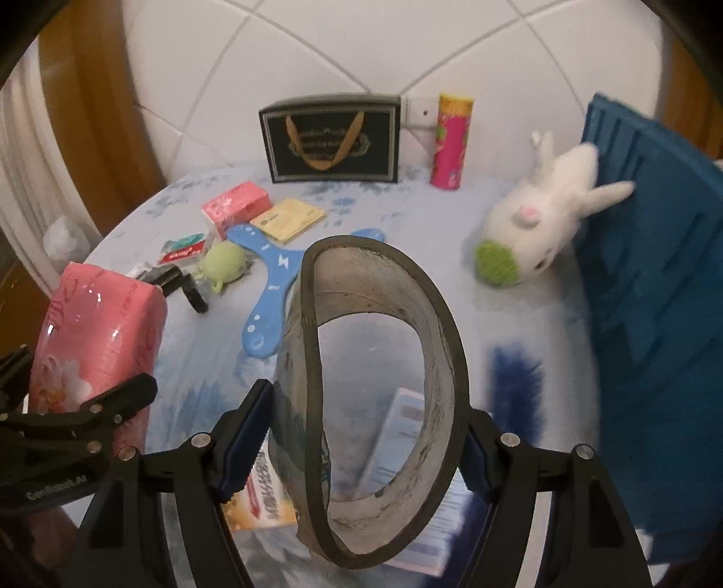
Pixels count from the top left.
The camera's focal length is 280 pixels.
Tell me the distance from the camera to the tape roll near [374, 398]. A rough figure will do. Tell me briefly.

Estimated at 27 centimetres.

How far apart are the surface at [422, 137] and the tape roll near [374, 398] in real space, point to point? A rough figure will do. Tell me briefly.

58 centimetres

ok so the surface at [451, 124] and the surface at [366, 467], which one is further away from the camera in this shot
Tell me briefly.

The surface at [451, 124], it's more distant.

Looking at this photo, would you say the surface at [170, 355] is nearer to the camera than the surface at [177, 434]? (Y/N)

N

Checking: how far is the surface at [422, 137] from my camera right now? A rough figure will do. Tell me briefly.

It's about 55 centimetres away.

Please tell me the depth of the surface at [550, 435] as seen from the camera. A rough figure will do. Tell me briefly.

Its depth is about 23 centimetres.

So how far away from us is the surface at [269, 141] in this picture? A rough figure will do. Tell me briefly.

Roughly 48 centimetres from the viewpoint.

